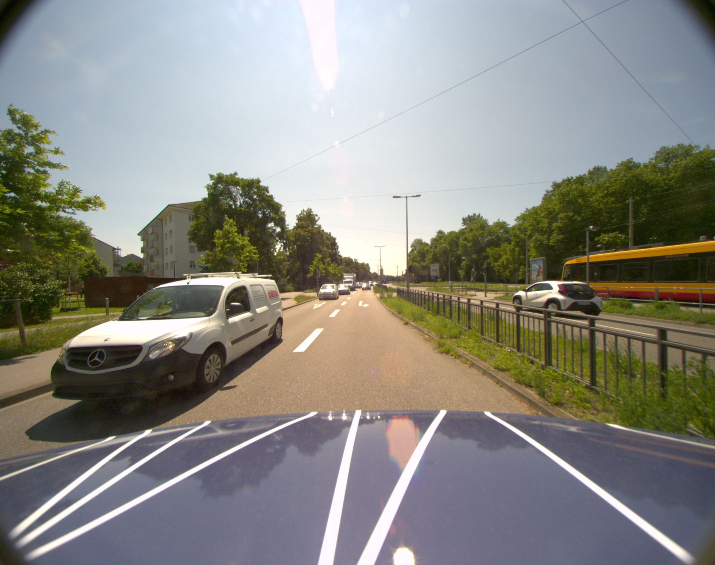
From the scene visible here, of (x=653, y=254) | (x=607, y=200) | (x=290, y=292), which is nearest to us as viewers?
(x=653, y=254)

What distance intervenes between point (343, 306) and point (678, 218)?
192ft

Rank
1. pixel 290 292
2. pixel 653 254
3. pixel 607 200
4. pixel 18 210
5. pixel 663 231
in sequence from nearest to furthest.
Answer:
pixel 18 210
pixel 653 254
pixel 290 292
pixel 663 231
pixel 607 200

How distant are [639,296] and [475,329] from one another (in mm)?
16668

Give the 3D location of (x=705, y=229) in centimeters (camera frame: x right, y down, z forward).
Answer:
(5108, -826, 3701)

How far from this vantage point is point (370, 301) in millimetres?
21303

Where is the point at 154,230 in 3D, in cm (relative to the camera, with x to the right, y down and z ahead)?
(-3731, -1008, 4591)

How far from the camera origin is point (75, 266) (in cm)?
1643

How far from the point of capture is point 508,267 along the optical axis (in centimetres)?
6927

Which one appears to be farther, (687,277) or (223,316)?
(687,277)

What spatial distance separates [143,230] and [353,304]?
207 ft

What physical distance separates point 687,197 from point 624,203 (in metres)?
9.60

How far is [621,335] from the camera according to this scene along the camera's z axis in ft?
24.5

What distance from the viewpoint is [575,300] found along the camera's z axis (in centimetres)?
1000

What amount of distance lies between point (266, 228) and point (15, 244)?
21.0 metres

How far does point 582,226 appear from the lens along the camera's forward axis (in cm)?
5153

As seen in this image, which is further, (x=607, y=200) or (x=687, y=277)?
(x=607, y=200)

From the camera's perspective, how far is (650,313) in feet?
32.4

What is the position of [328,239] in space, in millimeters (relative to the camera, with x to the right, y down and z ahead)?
(-7793, -11742, 65090)

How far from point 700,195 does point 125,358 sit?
222 feet

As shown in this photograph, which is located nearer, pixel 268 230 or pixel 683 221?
pixel 268 230

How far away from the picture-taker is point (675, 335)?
7535 millimetres

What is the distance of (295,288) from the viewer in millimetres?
41225
